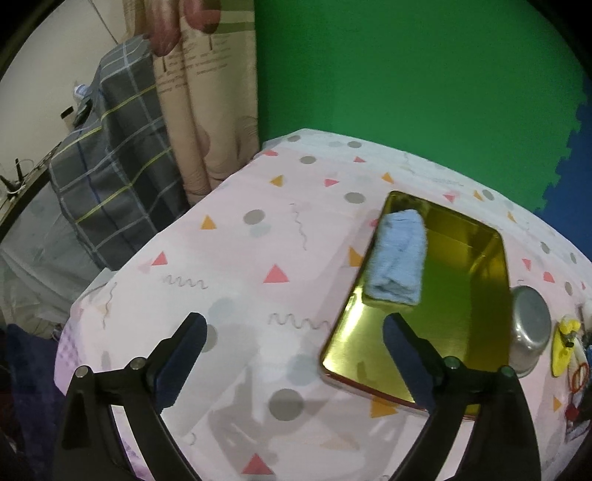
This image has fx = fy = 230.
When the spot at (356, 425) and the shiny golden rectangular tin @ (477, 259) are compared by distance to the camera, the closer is the spot at (356, 425).
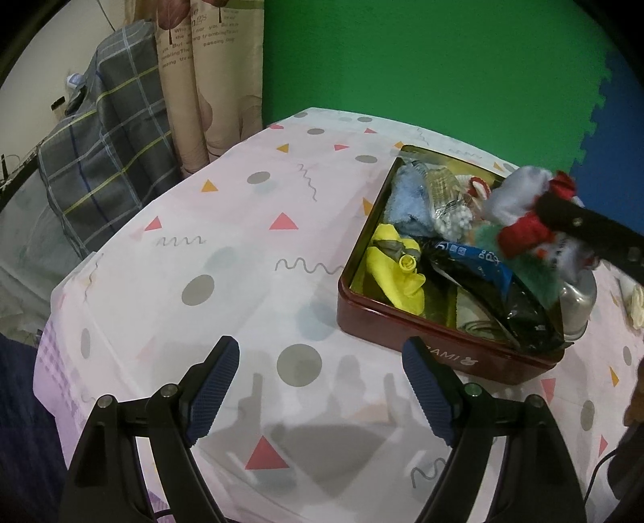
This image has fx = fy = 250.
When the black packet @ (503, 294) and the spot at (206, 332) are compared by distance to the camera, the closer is the black packet @ (503, 294).
